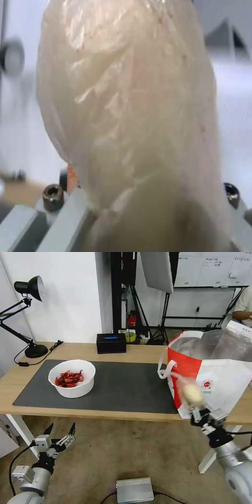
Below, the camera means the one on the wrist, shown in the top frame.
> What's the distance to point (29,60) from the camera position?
1.029 metres.
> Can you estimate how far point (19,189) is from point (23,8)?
0.624 metres.
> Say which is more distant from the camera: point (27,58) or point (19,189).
Point (27,58).
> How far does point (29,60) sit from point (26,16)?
0.158 metres.
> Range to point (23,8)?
1.048 metres.
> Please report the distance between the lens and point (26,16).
1.041 metres.
